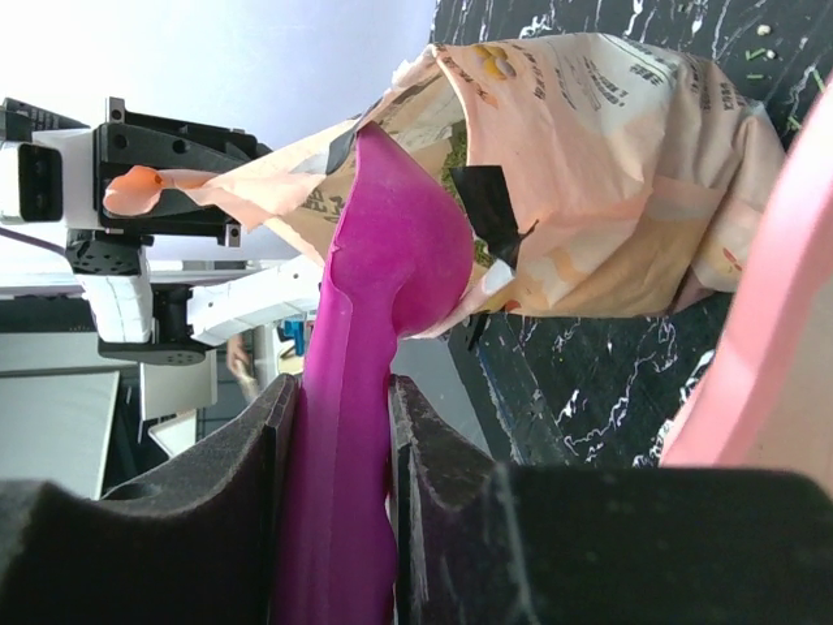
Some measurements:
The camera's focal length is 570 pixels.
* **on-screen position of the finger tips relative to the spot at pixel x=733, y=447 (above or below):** above
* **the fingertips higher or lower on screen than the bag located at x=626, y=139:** lower
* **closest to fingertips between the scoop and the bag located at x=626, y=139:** the scoop
